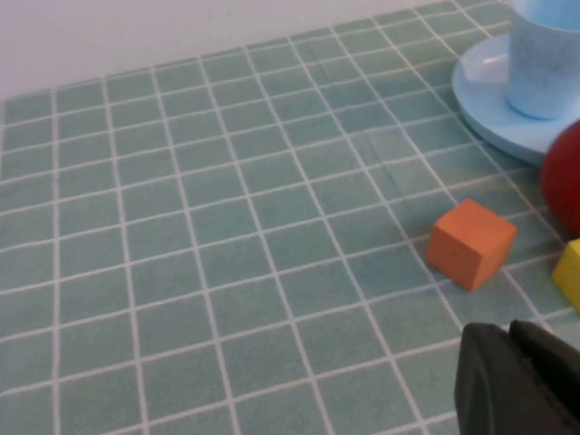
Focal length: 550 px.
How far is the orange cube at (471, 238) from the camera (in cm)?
35.0
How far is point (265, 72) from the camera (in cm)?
54.7
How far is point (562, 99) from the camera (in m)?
0.442
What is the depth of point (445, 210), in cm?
40.7
